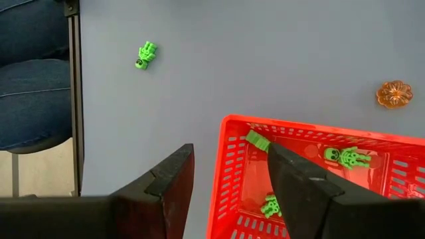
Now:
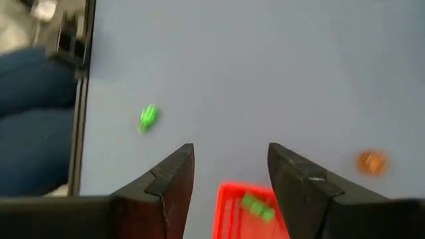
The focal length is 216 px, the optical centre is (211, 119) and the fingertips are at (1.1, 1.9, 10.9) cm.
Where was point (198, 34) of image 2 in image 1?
out of view
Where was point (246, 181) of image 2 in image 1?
[251, 114]
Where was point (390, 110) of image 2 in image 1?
out of view
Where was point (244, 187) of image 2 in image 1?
[249, 120]
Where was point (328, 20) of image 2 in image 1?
out of view
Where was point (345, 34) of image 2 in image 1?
out of view
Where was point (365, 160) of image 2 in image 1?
[386, 93]
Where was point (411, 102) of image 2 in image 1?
out of view
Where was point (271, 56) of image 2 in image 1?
out of view
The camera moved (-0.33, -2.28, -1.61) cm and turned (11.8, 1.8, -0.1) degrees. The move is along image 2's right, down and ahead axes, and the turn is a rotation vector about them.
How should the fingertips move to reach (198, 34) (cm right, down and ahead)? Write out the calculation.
In image 1: out of view, so can't triangulate
Depth ≈ 29.8 cm
Right of the camera = (x - centre x) × depth / focal length = (198 - 211) × 29.8 / 216 = -1.8 cm
Down from the camera = (y - centre y) × depth / focal length = (34 - 119) × 29.8 / 216 = -11.7 cm
From the fingertips = (right, down, depth) - fingertips = (-1.8, -11.7, 29.8) - (1.1, 1.9, 10.9) = (-2.9, -13.6, 18.9) cm
Would closing now pinch that exact spot? no
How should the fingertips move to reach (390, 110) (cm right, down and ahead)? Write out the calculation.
In image 1: out of view, so can't triangulate
Depth ≈ 20.9 cm
Right of the camera ≈ 17.5 cm
Down from the camera ≈ -0.8 cm
From the fingertips = (right, down, depth) - fingertips = (17.5, -0.8, 20.9) - (1.1, 1.9, 10.9) = (16.4, -2.7, 10.0) cm
Would closing now pinch that exact spot? no
